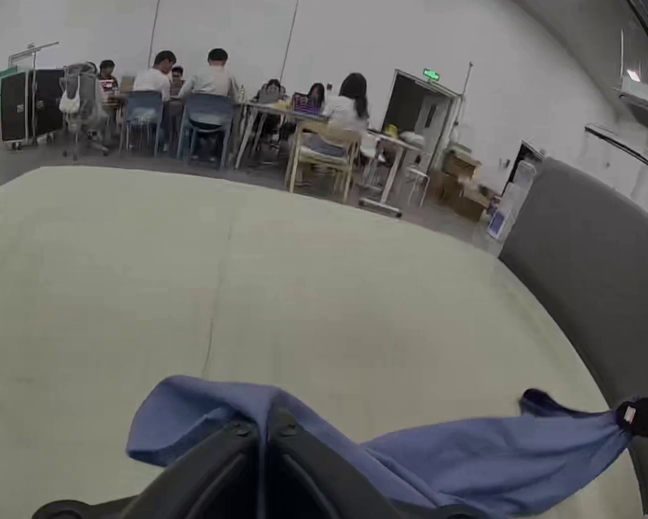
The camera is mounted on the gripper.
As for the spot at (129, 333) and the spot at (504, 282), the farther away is the spot at (504, 282).
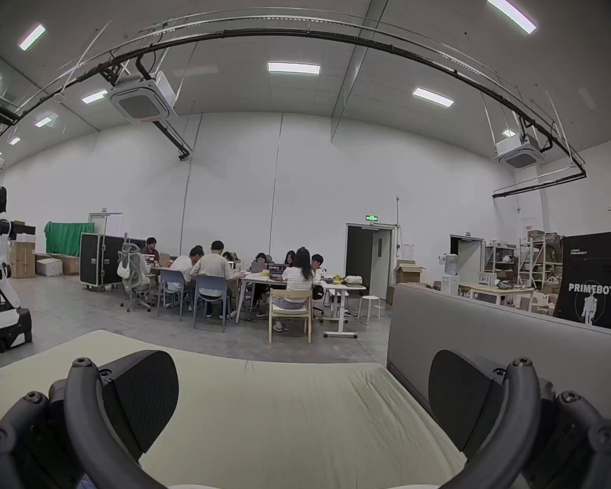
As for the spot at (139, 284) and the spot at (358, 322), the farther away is the spot at (358, 322).
